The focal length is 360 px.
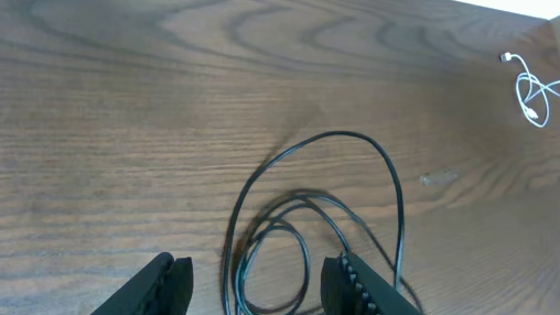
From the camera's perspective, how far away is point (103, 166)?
1.009 ft

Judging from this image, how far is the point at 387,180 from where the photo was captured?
0.477 m

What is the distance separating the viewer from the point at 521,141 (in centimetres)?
66.1

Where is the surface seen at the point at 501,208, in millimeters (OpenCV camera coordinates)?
(348, 81, 587)

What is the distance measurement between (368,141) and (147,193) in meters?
0.286

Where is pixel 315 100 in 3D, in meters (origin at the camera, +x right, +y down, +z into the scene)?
(0.043, -0.070, 0.444)

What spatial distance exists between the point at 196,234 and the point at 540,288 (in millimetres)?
571

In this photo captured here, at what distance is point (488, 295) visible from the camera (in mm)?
529

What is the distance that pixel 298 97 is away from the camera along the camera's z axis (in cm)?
43.1

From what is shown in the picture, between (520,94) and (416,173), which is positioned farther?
(520,94)

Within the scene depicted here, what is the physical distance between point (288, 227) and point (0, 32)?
1.061ft

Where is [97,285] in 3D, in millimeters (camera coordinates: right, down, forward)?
(-151, 106, 288)

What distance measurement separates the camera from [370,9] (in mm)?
532

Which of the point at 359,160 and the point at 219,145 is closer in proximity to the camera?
the point at 219,145

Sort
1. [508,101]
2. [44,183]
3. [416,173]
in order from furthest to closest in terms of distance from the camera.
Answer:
[508,101] → [416,173] → [44,183]

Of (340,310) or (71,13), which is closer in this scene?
(340,310)

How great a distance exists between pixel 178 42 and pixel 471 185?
47.1cm

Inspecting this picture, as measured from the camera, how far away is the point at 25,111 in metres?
0.285

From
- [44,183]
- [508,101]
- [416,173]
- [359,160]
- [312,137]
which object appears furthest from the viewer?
[508,101]

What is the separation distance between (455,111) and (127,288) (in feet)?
1.986

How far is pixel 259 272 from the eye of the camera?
0.362 meters

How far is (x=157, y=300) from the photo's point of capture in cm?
7.6

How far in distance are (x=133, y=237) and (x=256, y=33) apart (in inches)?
10.36
